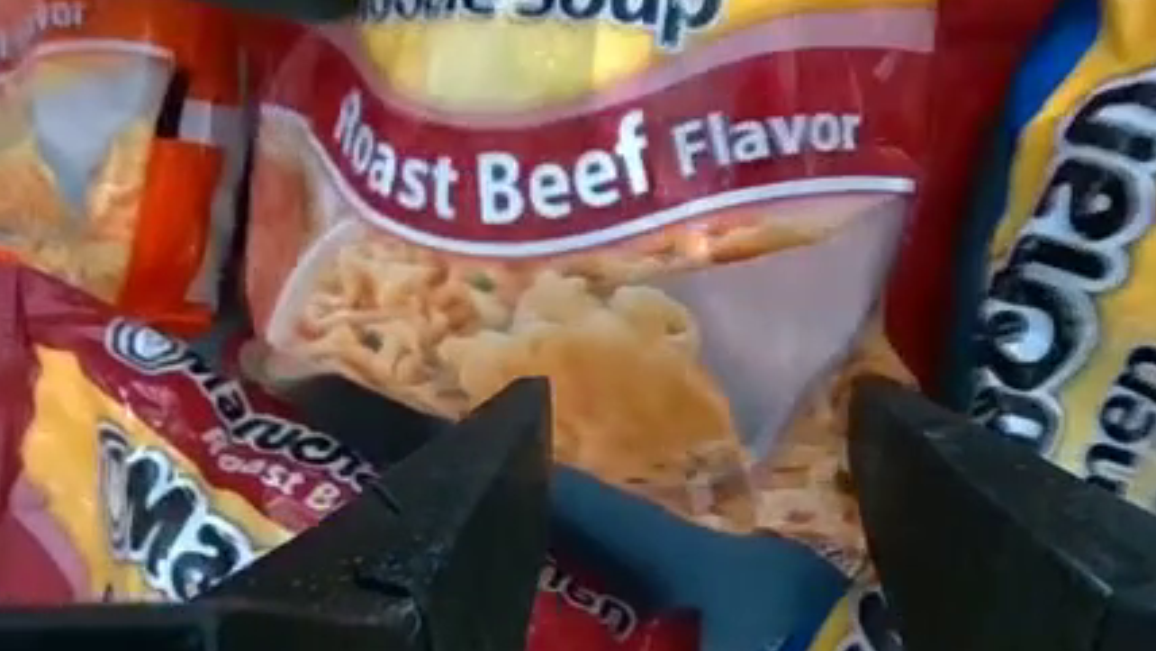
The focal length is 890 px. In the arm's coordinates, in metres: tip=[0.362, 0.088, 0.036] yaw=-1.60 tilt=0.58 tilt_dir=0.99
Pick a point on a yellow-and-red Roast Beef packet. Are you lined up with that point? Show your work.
Yellow-and-red Roast Beef packet: at (619, 255)
Where the gripper would land: (726, 422)
Error right in the image: about -0.013 m
Error up in the image: about 0.021 m
Image right, in the arm's axes = (cos(yaw), sin(yaw)) = (cos(-1.60), sin(-1.60)) = (-0.029, -1.000)
Image up, in the arm's axes = (-sin(yaw), cos(yaw)) = (1.000, -0.029)
Move = error right * image right + error up * image up = -0.013 * (-0.029, -1.000) + 0.021 * (1.000, -0.029) = (0.021, 0.012) m
Goal = tip + move = (0.362, 0.088) + (0.021, 0.012) = (0.383, 0.100) m
Distance to move = sqrt(0.021^2 + 0.012^2) = 0.024 m
Lined up (within 0.02 m)? 0.024 >= 0.02, so no
